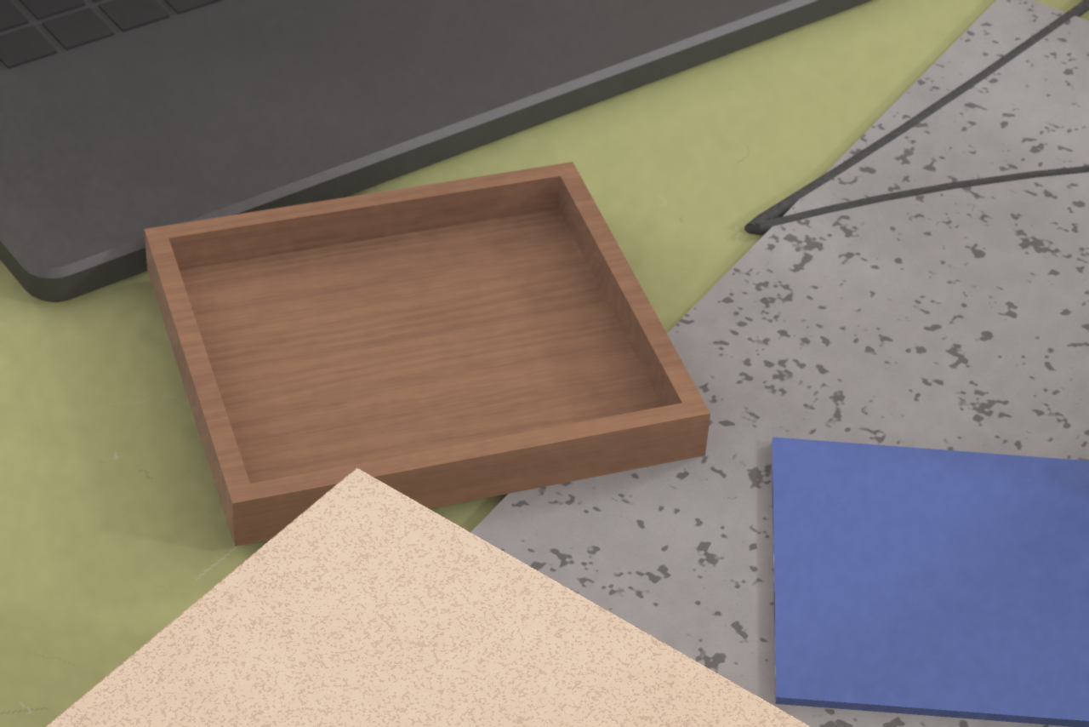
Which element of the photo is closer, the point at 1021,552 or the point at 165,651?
the point at 165,651

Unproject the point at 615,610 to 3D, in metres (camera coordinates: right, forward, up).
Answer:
(0.017, 0.582, -0.059)

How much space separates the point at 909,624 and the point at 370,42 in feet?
0.877

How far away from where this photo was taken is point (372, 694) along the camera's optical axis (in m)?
0.477

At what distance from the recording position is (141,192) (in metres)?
0.681

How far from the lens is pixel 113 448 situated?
620 mm

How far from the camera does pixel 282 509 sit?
1.931 feet

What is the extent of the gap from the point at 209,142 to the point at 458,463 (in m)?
0.155

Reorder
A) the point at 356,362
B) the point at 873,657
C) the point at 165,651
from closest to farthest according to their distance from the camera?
the point at 165,651, the point at 873,657, the point at 356,362

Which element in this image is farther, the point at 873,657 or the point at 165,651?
the point at 873,657

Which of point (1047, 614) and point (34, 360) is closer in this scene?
point (1047, 614)

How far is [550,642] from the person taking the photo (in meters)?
0.489

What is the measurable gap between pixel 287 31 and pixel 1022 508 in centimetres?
27.6

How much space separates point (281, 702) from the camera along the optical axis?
0.474 meters

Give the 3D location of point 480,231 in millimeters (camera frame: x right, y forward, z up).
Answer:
(-18, 684, 37)

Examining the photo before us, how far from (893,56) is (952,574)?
232mm

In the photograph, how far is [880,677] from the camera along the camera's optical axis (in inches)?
22.30

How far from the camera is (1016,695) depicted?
0.564 m

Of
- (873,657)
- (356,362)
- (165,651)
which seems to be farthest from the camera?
(356,362)

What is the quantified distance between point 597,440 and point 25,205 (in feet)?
0.595

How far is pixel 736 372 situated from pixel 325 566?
18.0 centimetres

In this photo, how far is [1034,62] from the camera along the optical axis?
767mm

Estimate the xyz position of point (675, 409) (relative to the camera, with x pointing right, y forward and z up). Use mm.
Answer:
(33, 615, -12)
